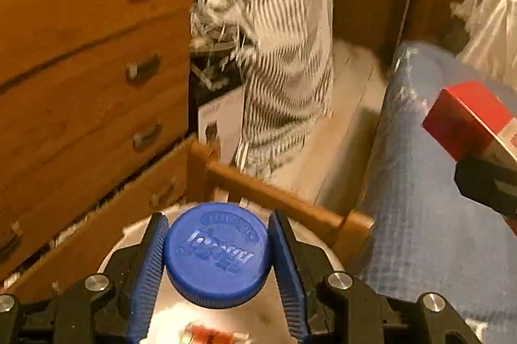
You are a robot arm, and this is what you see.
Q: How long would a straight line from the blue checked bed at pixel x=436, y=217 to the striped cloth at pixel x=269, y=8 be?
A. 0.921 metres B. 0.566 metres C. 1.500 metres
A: A. 0.921 metres
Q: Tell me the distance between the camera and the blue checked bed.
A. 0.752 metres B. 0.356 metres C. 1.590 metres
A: B. 0.356 metres
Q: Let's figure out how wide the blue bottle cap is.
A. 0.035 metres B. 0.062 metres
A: A. 0.035 metres
